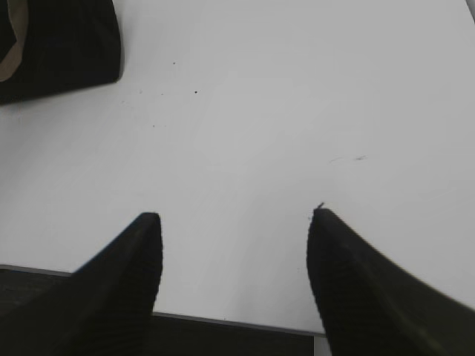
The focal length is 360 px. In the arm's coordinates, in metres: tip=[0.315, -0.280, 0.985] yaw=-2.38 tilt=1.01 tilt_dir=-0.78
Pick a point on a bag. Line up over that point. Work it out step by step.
Bag: pixel (61, 46)
Spot straight below the gripper: (246, 343)
Error right in the image ≈ -0.206 m
Error up in the image ≈ 0.317 m
Image right, in the arm's axes = (cos(yaw), sin(yaw)) = (cos(-2.38), sin(-2.38)) = (-0.724, -0.690)
Image up, in the arm's axes = (-sin(yaw), cos(yaw)) = (0.690, -0.724)
Move = error right * image right + error up * image up = -0.206 * (-0.724, -0.690) + 0.317 * (0.690, -0.724) = (0.368, -0.087) m
Goal = tip + move = (0.315, -0.280) + (0.368, -0.087) = (0.683, -0.367) m
Length of the move = sqrt(0.368^2 + (-0.087)^2) = 0.378 m
Lined up to begin with (within 0.02 m)? 0.378 >= 0.02, so no
